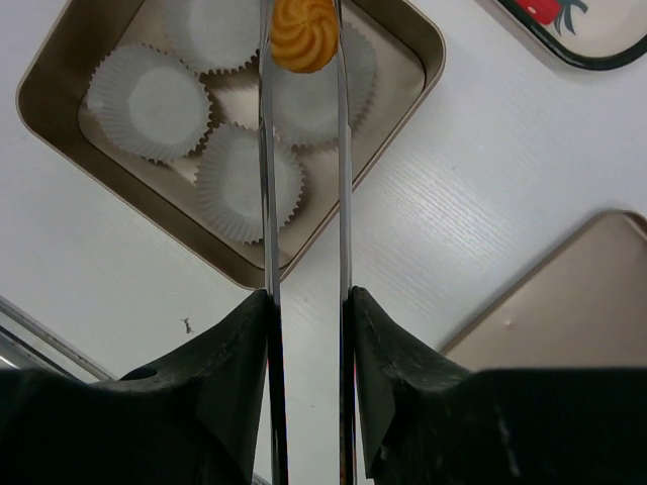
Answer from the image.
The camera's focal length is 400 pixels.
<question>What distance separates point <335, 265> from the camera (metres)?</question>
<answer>0.292 m</answer>
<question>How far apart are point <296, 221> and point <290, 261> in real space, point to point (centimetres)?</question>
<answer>2.9 cm</answer>
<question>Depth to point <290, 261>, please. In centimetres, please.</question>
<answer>29.0 cm</answer>
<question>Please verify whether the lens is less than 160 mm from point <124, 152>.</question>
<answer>No</answer>
